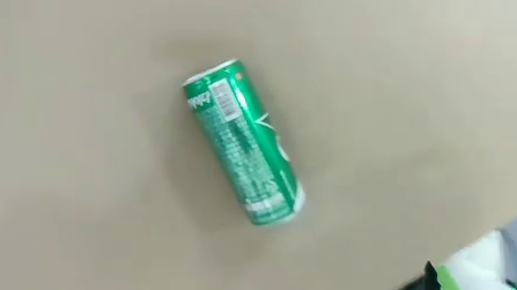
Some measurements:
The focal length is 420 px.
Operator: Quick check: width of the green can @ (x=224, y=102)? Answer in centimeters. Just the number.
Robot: 4.7
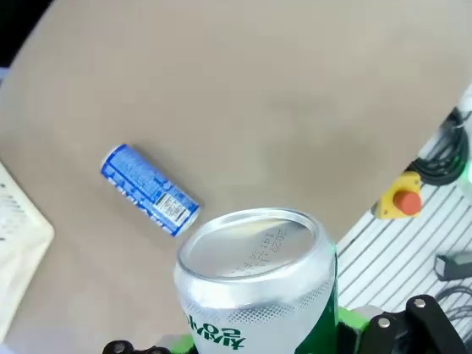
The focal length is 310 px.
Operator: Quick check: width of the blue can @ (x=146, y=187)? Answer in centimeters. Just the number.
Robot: 5.2
